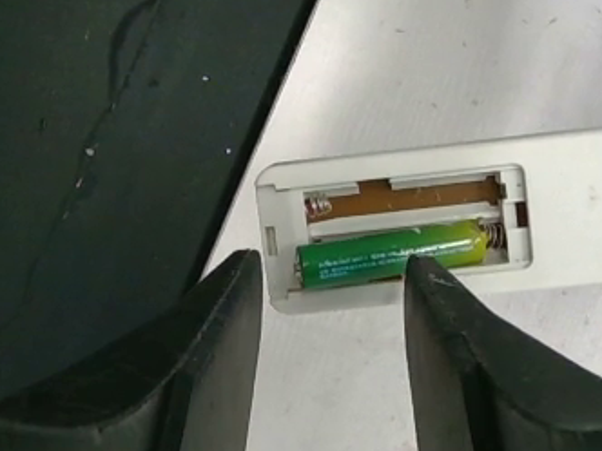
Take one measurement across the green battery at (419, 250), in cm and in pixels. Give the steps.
Physical size ~ 4.3 cm
Edge pixels: (297, 269), (487, 240)
Size in pixels = sqrt((487 - 297)**2 + (269 - 240)**2) = 192 px
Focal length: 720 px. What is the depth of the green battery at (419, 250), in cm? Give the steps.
Depth = focal length * physical size / size in pixels = 720 * 4.3 / 192 = 16.1 cm
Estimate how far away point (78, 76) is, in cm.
31.5
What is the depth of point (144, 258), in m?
0.322
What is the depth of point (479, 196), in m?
0.164
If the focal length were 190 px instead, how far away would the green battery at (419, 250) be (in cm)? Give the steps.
Depth = focal length * physical size / size in pixels = 190 * 4.3 / 192 = 4.3 cm
